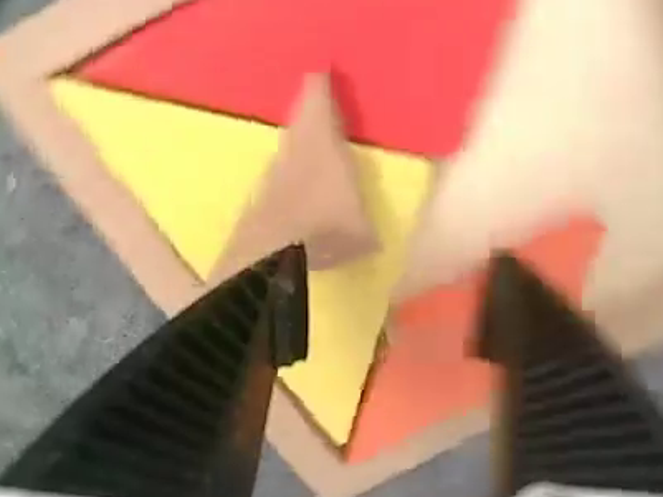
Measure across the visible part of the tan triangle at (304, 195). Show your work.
Real size ≈ 2.3 cm
Opposite edges: (264, 176), (374, 230)
Size in pixels = √((374 - 264)² + (230 - 176)²) = 123 px
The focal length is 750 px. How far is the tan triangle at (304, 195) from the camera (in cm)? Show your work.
Distance from the camera = focal length · real size / size in pixels = 750 · 2.3 / 123 = 14.0 cm
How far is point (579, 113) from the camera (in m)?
0.151
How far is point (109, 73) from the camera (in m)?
0.129
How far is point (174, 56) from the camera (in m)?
0.129
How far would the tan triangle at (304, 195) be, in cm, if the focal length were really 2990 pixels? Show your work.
Distance from the camera = focal length · real size / size in pixels = 2990 · 2.3 / 123 = 55.9 cm
